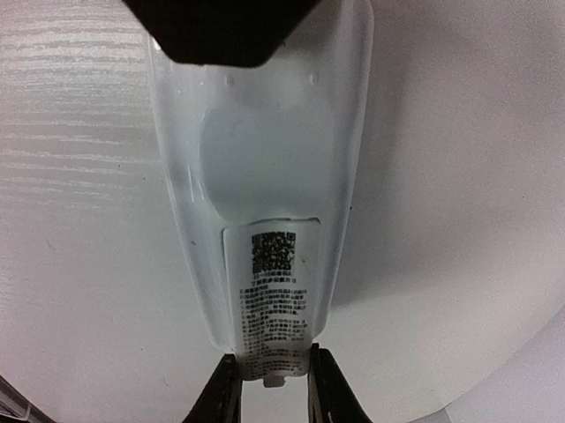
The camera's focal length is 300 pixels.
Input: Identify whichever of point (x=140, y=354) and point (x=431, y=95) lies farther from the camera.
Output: point (x=140, y=354)
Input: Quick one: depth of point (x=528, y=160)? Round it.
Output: about 11 centimetres
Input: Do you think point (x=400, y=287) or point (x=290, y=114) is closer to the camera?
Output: point (x=290, y=114)
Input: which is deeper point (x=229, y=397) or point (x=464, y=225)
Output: point (x=464, y=225)
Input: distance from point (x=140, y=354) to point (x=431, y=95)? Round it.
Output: about 18 centimetres
